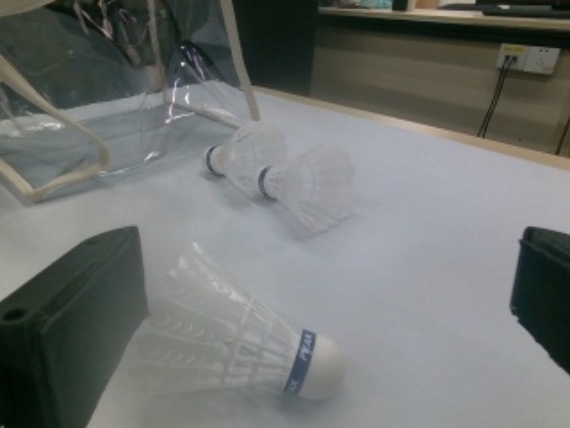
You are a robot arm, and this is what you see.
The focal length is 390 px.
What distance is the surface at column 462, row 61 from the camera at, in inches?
57.7 in
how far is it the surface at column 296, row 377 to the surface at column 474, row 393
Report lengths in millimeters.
80 mm
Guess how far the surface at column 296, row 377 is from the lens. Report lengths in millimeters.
152 mm
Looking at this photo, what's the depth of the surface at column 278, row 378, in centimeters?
15.4 cm
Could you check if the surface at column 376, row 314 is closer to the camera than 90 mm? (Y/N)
N
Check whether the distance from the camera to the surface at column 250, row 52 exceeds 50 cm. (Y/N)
Y
